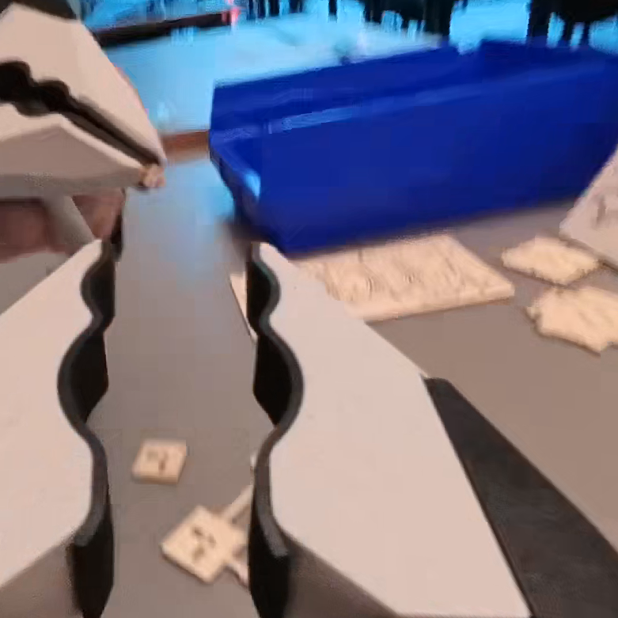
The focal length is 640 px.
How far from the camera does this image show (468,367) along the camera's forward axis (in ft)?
1.188

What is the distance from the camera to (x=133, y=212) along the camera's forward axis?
0.609 m

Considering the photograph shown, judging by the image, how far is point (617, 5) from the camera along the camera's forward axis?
3.528 meters

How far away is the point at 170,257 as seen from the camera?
20.12 inches

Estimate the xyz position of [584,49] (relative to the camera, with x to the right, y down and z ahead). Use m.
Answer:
(0.207, -0.207, 0.562)

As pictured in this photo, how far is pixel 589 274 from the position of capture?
44.7 centimetres

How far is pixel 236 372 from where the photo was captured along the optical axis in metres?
0.363

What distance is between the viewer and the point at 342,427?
8.7cm

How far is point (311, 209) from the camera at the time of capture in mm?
485

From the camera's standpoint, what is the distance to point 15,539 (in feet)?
0.212
